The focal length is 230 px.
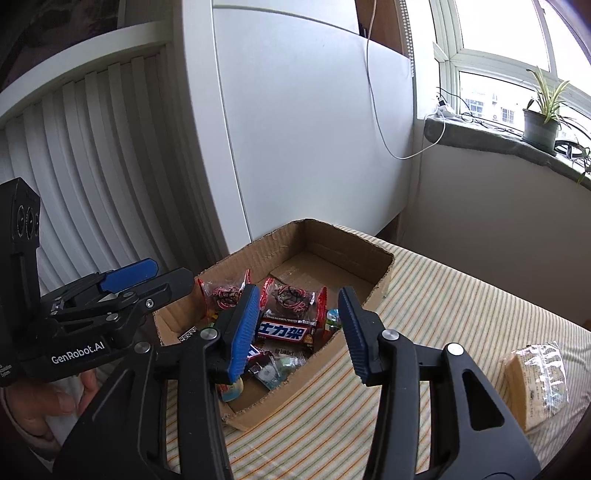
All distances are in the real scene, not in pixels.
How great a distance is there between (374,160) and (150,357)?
52.8 cm

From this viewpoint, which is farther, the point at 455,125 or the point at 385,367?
the point at 455,125

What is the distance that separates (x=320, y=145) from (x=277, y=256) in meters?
0.19

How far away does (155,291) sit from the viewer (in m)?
0.12

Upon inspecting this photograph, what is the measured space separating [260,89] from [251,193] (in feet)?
0.45

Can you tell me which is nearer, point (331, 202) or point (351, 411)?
point (351, 411)

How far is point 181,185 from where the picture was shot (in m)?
0.33

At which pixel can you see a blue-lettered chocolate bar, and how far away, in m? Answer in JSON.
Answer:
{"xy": [284, 331], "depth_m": 0.227}

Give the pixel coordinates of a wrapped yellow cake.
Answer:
(536, 380)

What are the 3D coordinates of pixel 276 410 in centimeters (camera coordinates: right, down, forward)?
(-1.9, 17.0, 17.1)

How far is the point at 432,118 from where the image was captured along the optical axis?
1.778 feet

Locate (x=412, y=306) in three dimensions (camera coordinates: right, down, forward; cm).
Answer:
(15.0, 9.5, 25.9)

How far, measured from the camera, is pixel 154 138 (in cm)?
27.4

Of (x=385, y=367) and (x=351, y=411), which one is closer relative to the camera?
(x=385, y=367)

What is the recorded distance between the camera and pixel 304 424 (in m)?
0.16

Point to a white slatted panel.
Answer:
[92, 166]

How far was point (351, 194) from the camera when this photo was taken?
18.17 inches

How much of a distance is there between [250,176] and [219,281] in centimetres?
14.1

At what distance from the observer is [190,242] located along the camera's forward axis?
380mm

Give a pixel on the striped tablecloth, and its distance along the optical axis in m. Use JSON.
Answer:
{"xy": [443, 314], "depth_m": 0.236}

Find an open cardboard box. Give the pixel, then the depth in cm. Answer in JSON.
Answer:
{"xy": [344, 244], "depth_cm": 31.3}

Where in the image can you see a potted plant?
[541,126]

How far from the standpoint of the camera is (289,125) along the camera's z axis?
0.29m
